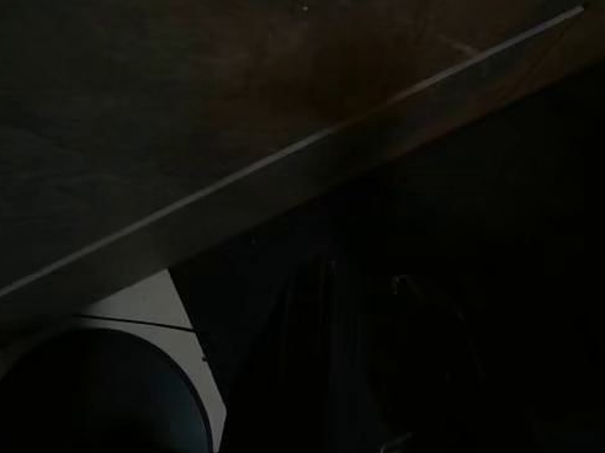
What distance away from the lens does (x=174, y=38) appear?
165mm

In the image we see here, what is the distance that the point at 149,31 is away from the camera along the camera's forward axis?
0.15 m

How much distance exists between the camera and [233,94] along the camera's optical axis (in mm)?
222

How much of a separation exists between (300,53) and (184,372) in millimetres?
559

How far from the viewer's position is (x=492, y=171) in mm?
621

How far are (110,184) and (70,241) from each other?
90 millimetres

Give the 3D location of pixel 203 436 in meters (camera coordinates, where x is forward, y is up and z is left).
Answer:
(0.657, -0.270, 0.126)

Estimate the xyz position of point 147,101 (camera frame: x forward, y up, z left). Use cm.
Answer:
(19.6, 4.8, 6.0)

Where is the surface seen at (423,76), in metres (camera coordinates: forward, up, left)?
(0.326, 0.100, -0.080)

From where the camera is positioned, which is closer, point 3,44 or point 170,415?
point 3,44

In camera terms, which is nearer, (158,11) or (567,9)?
(158,11)

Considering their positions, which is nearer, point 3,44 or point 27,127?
point 3,44

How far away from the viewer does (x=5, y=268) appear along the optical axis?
322 millimetres

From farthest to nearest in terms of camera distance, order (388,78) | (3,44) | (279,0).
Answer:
1. (388,78)
2. (279,0)
3. (3,44)

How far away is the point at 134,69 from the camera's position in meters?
0.17

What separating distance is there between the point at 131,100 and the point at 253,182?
0.702 feet

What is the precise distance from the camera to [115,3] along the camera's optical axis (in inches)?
5.41

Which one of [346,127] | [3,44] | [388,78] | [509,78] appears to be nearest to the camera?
[3,44]

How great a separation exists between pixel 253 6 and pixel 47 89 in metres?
0.07

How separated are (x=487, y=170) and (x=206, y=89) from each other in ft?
1.63

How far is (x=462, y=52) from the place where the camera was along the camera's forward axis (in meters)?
0.31

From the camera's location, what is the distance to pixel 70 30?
0.14m

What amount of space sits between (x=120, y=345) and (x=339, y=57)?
0.56m
